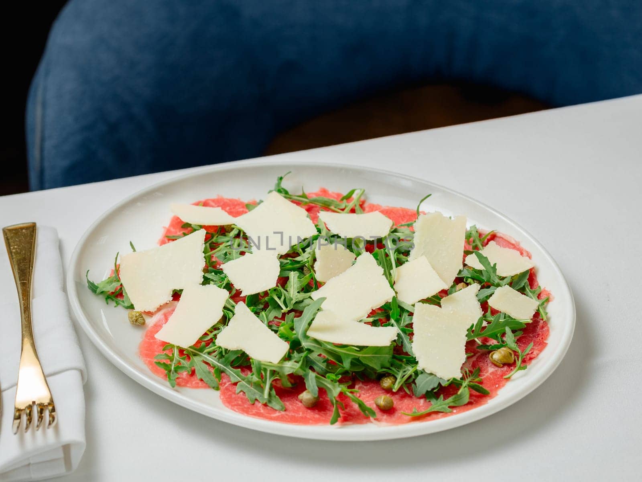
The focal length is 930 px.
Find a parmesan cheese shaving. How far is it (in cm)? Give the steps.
Position in the image: (445, 332)
Edge pixels: (429, 371), (471, 284)
Size in pixels = √((471 − 429)² + (371 − 284)²) = 97 px
Physical size ≈ 5.4 cm
Depth = focal length × physical size ÷ size in pixels = 930 × 5.4 ÷ 97 = 51.8 cm
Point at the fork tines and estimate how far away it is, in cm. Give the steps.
Position in the image: (30, 414)
Edge pixels: (13, 420), (55, 411)
Size in pixels = √((55 − 13)² + (420 − 411)²) = 43 px
Physical size ≈ 2.2 cm
Depth = focal length × physical size ÷ size in pixels = 930 × 2.2 ÷ 43 = 47.6 cm
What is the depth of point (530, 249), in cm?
61.0
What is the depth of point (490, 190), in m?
0.739
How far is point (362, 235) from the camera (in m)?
0.614
